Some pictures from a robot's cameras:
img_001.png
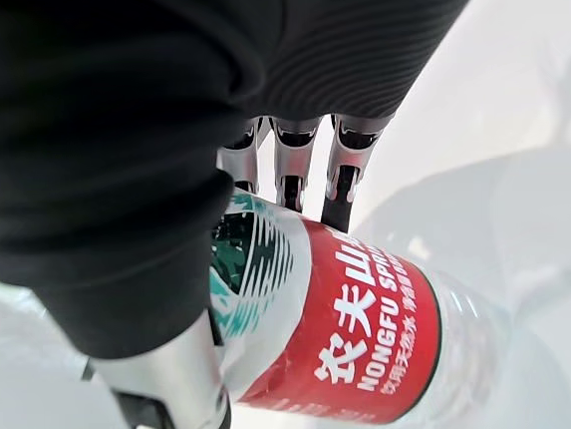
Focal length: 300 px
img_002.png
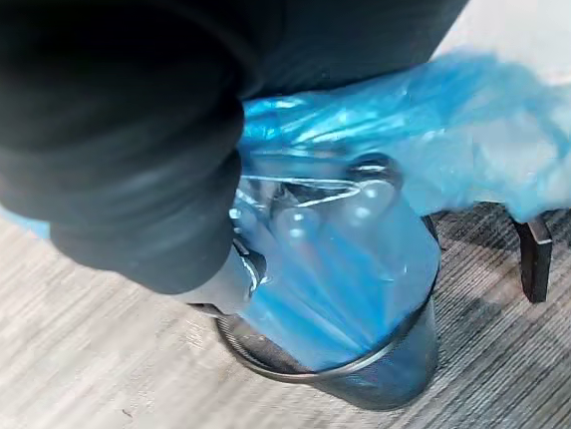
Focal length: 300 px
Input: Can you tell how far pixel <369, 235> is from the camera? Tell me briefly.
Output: Depth: 121 millimetres.
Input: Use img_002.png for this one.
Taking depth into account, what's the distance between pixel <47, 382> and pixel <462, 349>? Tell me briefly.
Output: I get 789 millimetres.
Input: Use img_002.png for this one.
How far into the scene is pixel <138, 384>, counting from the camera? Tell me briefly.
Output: About 542 millimetres.
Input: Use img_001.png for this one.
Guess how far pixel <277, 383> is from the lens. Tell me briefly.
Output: Roughly 90 millimetres from the viewpoint.
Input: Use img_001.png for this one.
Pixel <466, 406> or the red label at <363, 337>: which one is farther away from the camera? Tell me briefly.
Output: Pixel <466, 406> is further.
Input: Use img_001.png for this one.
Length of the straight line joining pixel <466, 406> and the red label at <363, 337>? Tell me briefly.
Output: About 83 millimetres.
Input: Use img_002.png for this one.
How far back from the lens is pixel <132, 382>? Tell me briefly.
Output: Maybe 550 millimetres.
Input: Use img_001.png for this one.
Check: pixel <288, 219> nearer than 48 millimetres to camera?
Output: No
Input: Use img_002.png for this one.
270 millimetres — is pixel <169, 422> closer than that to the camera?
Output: No
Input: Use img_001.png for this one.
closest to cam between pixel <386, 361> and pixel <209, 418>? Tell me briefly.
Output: Going with pixel <209, 418>.
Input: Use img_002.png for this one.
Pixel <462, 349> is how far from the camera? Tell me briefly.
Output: Roughly 380 millimetres.
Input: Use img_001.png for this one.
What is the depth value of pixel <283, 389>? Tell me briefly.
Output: It's 91 millimetres away.
